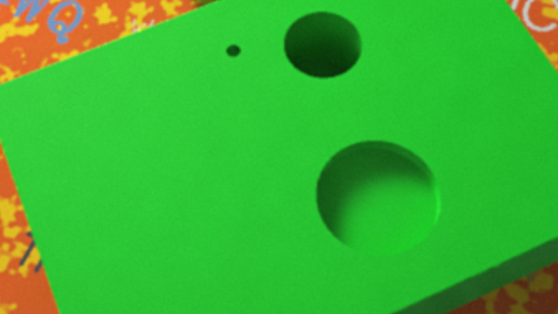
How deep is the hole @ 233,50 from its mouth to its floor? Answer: 0.3 cm
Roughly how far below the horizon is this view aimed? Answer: 65°
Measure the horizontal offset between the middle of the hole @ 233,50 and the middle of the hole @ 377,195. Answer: 6.8 cm
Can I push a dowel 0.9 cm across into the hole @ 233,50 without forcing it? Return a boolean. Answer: false
